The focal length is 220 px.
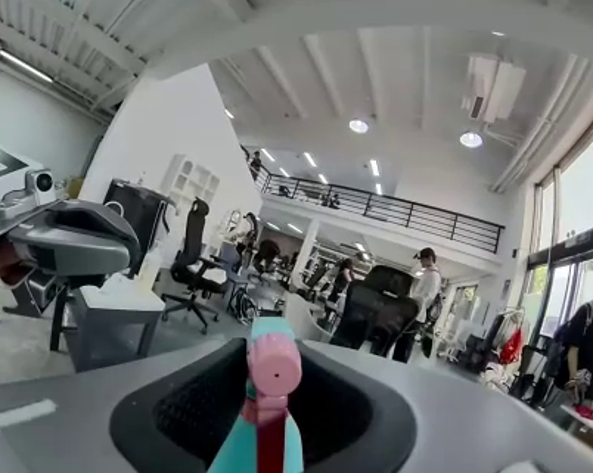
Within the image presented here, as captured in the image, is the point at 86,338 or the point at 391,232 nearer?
the point at 86,338

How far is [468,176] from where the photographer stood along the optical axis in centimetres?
545.3

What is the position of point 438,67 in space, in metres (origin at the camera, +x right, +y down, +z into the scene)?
(3.269, -3.653, 3.828)

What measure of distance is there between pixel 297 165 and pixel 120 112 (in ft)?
21.938

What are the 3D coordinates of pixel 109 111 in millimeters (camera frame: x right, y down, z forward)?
(-3878, -2658, 3328)

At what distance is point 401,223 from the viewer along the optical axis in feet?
20.350

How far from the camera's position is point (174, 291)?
2477 millimetres

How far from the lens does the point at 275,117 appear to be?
310.58 inches

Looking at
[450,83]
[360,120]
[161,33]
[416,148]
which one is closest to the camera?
[161,33]

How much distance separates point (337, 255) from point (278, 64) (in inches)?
238.33

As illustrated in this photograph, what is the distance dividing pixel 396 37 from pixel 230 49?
431.6 centimetres

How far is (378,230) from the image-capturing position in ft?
20.299

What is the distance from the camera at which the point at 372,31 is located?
142.64 inches

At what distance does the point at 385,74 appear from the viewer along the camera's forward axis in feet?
15.297

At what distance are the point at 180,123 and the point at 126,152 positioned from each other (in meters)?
1.203

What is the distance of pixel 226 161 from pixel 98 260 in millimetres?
4899

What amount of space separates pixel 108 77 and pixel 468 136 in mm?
7428

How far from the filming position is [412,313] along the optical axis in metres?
1.414

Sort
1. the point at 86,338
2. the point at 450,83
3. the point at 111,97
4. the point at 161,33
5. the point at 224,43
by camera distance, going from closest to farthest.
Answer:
the point at 86,338, the point at 224,43, the point at 161,33, the point at 111,97, the point at 450,83

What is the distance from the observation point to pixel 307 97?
6522mm

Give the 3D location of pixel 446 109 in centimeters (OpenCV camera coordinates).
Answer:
(402.3, -323.6, 489.8)

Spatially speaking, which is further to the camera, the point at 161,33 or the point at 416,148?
the point at 416,148

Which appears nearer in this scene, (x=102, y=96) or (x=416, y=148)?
(x=102, y=96)
